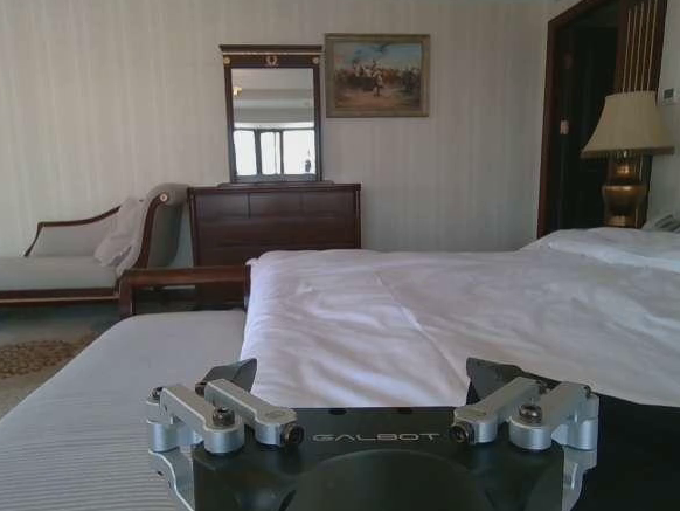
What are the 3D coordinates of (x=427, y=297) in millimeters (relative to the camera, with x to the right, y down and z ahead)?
(190, 92, 1005)

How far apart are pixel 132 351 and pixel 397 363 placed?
85.8 centimetres

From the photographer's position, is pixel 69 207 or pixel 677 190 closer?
pixel 677 190

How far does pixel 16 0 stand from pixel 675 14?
416.5 centimetres

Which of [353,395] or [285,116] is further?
[285,116]

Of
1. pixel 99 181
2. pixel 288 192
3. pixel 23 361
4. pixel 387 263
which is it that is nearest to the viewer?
pixel 387 263

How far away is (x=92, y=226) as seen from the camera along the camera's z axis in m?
3.32

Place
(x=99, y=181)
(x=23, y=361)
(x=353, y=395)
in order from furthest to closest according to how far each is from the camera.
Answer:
(x=99, y=181), (x=23, y=361), (x=353, y=395)

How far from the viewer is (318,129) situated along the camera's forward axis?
3.53 metres

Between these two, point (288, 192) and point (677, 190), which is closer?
point (677, 190)

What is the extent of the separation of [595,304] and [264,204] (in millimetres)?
2473

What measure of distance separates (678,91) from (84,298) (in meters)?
3.62

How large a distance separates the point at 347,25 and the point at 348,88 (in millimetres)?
465

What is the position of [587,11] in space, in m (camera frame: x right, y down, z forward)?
(1.693, -1.674, 3.159)

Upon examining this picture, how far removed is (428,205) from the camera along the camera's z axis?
3750mm

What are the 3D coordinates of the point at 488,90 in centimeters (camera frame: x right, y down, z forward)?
(118.7, -131.2, 367.5)

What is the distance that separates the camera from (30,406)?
0.93m

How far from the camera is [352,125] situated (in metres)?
3.60

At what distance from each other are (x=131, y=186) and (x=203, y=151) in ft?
2.01

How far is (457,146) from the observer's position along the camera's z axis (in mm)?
3711

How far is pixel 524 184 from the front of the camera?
380.8 cm

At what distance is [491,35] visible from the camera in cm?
361.9

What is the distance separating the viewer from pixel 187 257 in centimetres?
347.2
